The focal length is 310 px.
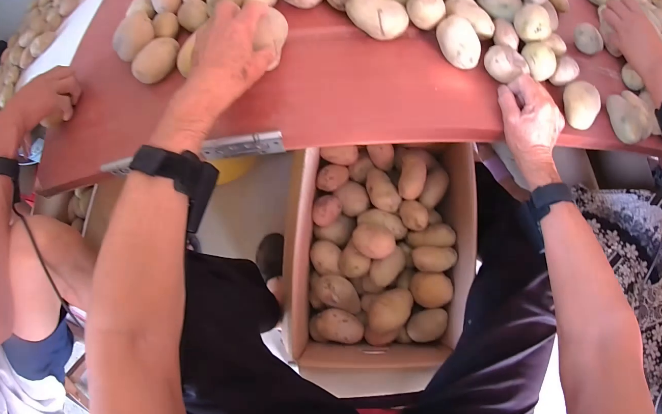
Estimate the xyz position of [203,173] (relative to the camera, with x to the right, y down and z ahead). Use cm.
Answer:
(-12.0, -3.3, 27.9)

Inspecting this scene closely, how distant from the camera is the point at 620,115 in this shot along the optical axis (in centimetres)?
30.8

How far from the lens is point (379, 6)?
0.316 metres

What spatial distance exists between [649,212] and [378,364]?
1.674ft

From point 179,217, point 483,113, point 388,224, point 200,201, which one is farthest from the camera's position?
point 388,224

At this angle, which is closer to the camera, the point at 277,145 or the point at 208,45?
the point at 208,45

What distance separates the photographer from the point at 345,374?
43.4 centimetres

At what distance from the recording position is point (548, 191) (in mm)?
283

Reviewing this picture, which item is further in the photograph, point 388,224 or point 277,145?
point 388,224

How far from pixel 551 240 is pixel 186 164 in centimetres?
35.0

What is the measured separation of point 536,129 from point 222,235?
667 mm

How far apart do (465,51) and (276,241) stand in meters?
0.508

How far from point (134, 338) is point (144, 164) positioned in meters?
0.128

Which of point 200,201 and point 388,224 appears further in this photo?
point 388,224

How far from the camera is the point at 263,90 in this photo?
340 mm

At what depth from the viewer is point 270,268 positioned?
24.96 inches

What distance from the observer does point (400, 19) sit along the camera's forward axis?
0.328 m

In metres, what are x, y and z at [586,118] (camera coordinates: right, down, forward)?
(0.329, -0.127, 0.298)

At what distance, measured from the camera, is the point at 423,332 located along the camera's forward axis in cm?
48.8

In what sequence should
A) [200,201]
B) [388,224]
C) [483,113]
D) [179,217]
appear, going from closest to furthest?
[179,217] < [200,201] < [483,113] < [388,224]

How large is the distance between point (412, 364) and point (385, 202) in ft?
0.928

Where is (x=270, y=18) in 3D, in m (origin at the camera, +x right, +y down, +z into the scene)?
(-0.074, -0.215, 0.307)

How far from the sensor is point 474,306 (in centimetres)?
40.6
